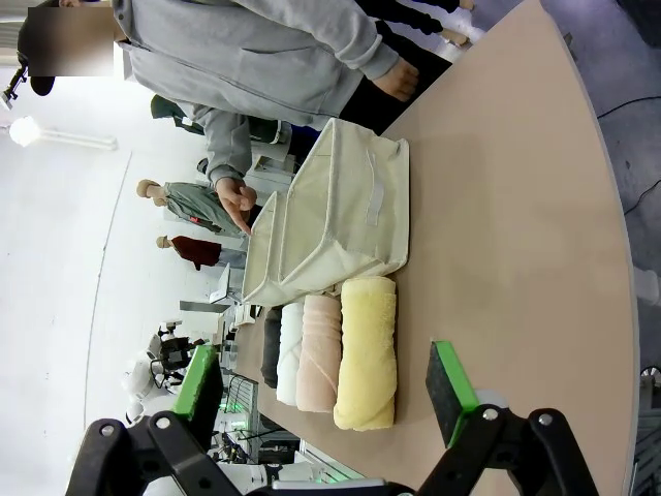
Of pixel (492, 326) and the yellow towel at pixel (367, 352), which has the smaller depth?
Pixel (492, 326).

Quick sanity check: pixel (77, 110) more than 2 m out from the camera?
Yes.

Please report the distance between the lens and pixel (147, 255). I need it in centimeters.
467.6 cm.

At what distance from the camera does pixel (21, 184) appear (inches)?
159.5 in.

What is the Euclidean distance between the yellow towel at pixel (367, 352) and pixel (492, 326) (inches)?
7.3 in.

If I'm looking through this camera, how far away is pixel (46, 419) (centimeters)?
330.5 cm.

